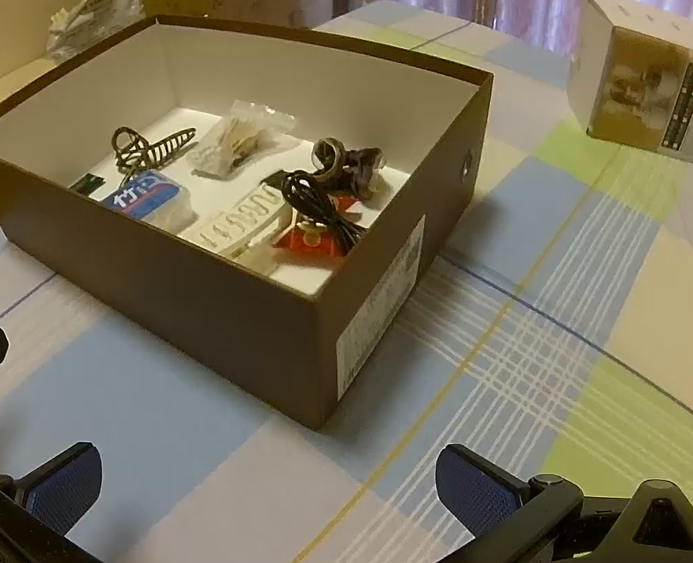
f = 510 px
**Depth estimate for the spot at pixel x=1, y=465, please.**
26.0 cm

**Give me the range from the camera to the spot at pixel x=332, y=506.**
25.9 cm

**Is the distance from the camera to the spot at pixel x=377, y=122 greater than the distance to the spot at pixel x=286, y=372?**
Yes

